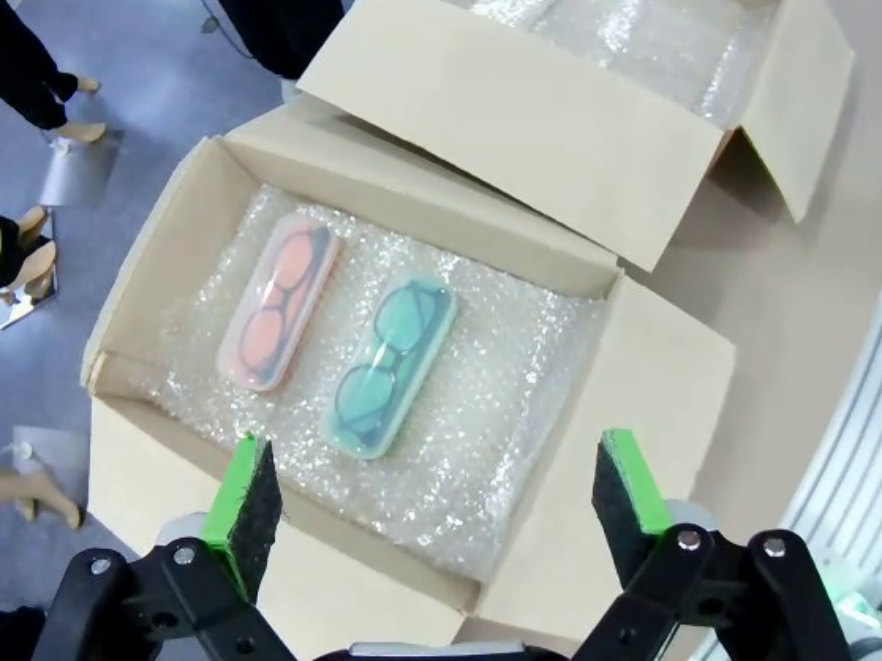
Q: Estimate, in the real 3D scene, the distance from the cardboard box located at [528, 116] to the bubble wrap located at [440, 495]. In cm, please. A rough figure will do. Leave out the unit.
A: 31
Q: Please, the length of the pink case? In cm, please. A rough figure will do. Leave out the unit.
A: 17
